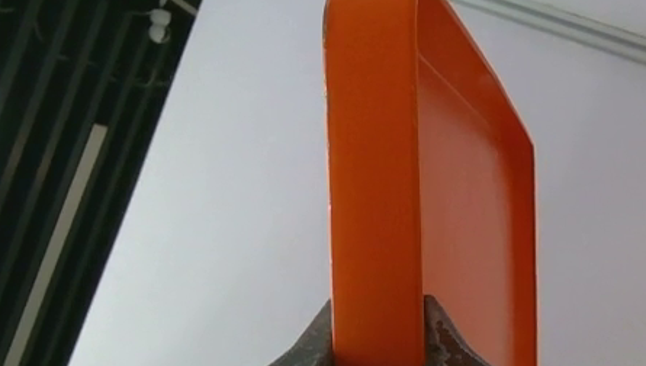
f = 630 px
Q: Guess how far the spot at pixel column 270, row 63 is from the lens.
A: Maybe 1032mm.
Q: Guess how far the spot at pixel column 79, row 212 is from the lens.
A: Maybe 2798mm.
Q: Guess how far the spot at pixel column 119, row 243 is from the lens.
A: Maybe 1097mm.
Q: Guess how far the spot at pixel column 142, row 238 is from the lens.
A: Maybe 1083mm.
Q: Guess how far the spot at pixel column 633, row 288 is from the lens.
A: Maybe 855mm.
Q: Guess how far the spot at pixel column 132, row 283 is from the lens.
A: Maybe 1084mm.
